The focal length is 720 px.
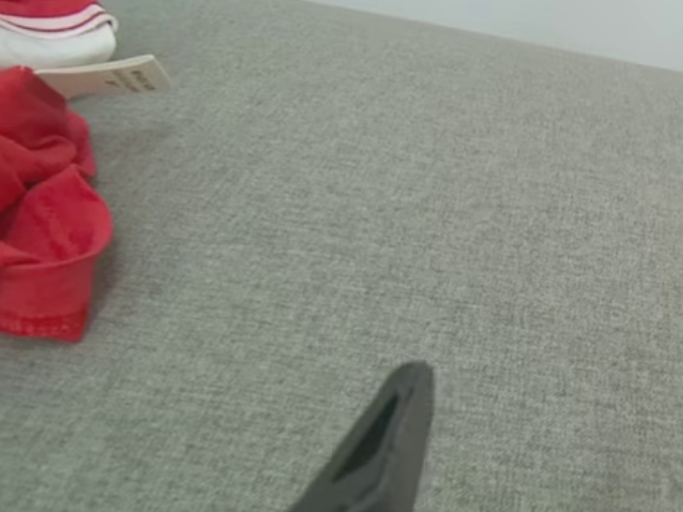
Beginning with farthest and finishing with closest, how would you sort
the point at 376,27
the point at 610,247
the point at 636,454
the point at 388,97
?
1. the point at 376,27
2. the point at 388,97
3. the point at 610,247
4. the point at 636,454

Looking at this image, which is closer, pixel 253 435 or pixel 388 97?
pixel 253 435

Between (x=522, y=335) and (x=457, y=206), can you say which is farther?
(x=457, y=206)

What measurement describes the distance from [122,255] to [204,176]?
0.134ft

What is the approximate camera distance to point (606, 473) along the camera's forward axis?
5.81 inches

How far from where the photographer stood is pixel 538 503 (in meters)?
0.145

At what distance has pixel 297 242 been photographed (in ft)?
0.706

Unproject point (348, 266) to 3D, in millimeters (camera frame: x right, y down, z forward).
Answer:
(2, 3, 206)

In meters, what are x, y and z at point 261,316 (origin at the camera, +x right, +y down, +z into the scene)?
(-0.019, 0.015, 0.192)

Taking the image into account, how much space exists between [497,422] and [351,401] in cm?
3.4

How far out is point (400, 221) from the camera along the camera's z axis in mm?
220

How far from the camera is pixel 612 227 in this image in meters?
0.214

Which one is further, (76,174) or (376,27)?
(376,27)

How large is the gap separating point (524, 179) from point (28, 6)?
182mm

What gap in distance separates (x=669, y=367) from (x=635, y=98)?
176 mm

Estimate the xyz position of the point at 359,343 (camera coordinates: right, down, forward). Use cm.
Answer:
(0.4, 2.1, 18.3)

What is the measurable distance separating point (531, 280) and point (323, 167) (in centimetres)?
8.3

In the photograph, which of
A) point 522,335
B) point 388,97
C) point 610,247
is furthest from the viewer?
point 388,97

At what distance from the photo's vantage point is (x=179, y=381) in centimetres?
17.9

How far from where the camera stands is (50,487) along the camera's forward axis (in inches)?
6.34

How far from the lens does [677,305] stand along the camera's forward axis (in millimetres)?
185

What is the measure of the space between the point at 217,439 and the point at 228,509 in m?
0.017

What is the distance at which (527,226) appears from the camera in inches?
8.51
